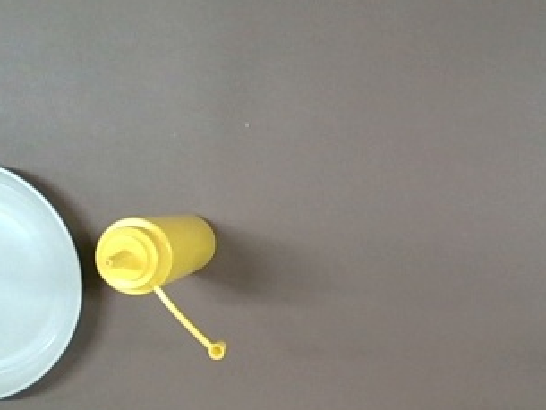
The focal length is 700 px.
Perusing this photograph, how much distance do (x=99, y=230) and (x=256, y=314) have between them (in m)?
0.146

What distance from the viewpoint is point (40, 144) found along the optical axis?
1.927 ft

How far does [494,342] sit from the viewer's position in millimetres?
541

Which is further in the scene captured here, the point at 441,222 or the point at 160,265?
the point at 441,222

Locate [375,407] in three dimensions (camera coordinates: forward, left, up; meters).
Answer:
(0.555, -0.084, -0.167)

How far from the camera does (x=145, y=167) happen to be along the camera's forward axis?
1.888 ft

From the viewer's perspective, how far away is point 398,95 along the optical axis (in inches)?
21.51

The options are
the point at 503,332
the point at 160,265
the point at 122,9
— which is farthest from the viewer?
the point at 122,9

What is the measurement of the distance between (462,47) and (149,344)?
34.8 cm

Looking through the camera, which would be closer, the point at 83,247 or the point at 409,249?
the point at 409,249

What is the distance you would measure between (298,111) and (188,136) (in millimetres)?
90

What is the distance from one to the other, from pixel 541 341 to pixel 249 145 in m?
0.283

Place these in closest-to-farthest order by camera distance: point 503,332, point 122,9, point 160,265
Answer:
point 160,265
point 503,332
point 122,9

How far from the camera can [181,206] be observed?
0.572 meters

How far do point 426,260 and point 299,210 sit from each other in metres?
0.110

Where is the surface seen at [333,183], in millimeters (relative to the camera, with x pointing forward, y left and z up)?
(555, -49, 17)

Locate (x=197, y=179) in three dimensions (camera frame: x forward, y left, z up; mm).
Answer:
(570, 59, 19)

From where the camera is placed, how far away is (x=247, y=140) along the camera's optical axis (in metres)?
0.563

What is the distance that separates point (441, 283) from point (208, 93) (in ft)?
0.786

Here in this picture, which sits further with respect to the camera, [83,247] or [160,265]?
[83,247]

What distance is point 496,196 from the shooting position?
538mm

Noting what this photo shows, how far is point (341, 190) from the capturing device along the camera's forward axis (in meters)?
0.554

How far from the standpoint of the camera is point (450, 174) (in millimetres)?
543
